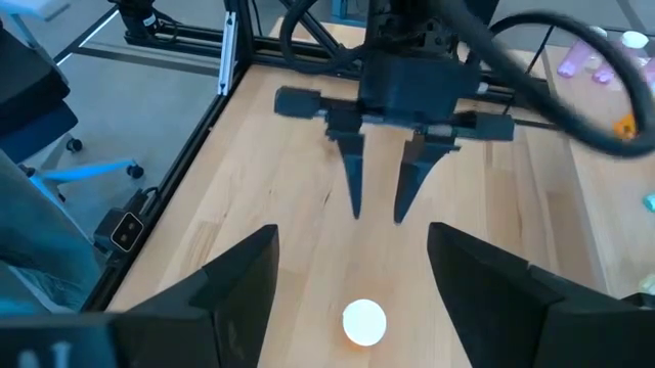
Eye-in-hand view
<question>Quick one: lateral offset from the jaws to the white cap @ [364, 321] (m)?</question>
<answer>right: 0.029 m</answer>
<question>Given the gripper's current pointing direction, how far ahead of the fingertips is the white cap @ [364, 321] (m)?</question>
<answer>0.179 m</answer>
<question>In the image seen by the wrist camera, must the arm shift upward or downward to aim at the white cap @ [364, 321]?</question>
<answer>down</answer>
